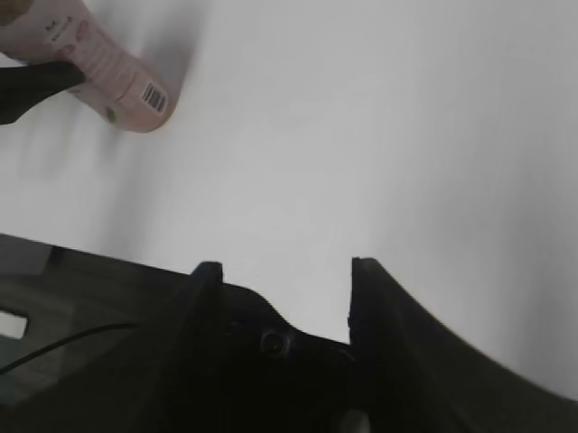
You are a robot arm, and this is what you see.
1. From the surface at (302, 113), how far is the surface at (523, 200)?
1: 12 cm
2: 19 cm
2
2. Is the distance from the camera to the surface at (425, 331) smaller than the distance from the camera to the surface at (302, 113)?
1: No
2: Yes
2
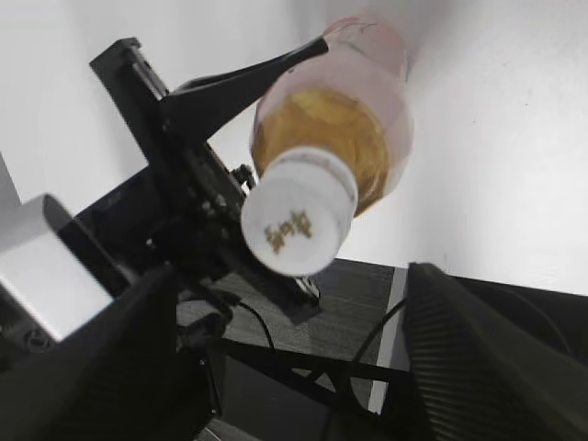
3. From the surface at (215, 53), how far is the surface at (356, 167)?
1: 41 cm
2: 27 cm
2
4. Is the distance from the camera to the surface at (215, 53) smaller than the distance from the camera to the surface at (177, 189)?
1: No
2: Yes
1
